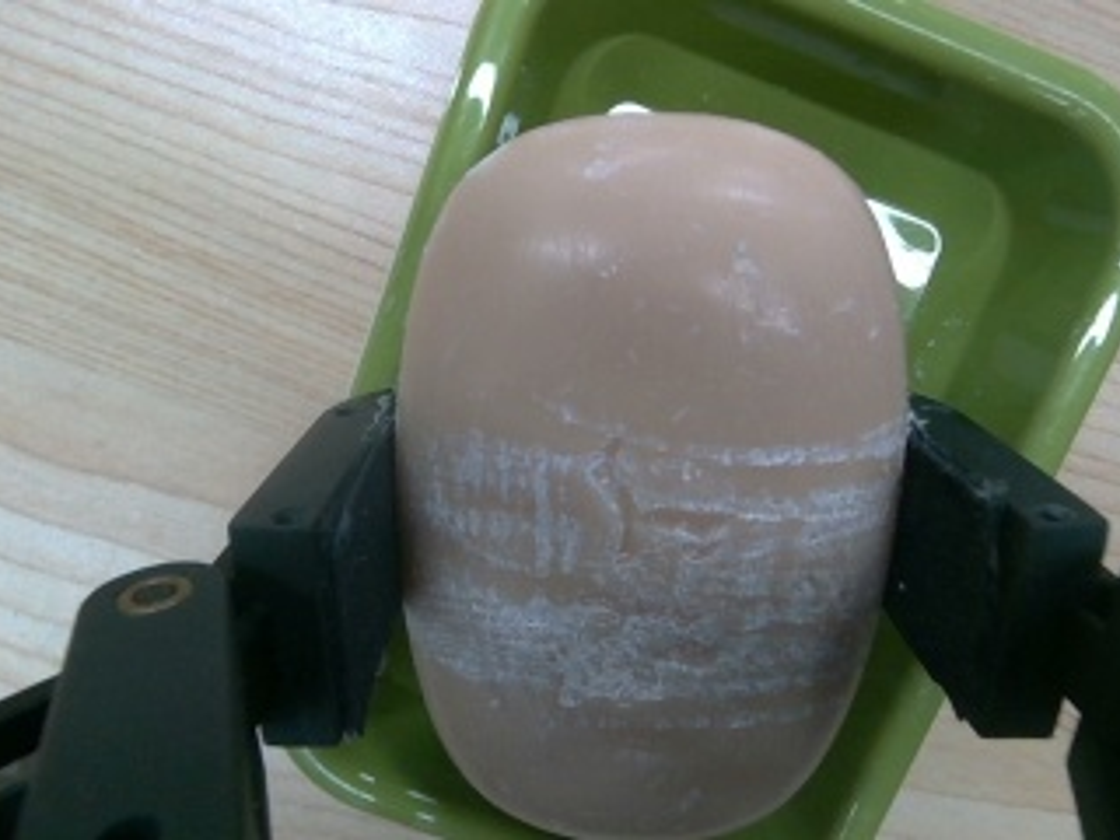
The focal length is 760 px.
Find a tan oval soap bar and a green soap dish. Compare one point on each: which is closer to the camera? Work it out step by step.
Tan oval soap bar: at (649, 442), depth ≈ 7.1 cm
Green soap dish: at (995, 148), depth ≈ 10.9 cm
Compare the depths: 7.1 < 10.9
Closer to the camera: tan oval soap bar
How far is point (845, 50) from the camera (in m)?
0.10
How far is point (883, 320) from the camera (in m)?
0.08
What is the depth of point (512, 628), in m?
0.08
